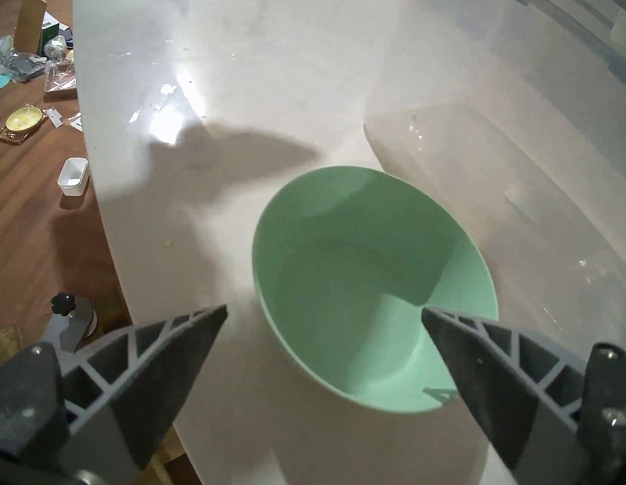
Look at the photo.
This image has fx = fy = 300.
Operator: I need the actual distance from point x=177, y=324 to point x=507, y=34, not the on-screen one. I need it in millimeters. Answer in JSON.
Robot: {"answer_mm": 214}
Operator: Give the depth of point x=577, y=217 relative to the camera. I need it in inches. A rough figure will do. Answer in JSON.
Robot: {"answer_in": 6}
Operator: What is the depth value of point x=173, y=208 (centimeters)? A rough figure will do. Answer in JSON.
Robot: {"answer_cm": 17}
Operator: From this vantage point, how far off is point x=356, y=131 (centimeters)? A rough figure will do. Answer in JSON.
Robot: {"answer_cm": 27}
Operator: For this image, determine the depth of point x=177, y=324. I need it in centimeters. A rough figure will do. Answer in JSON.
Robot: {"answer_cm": 9}
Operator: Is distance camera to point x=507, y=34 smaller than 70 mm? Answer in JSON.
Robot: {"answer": false}
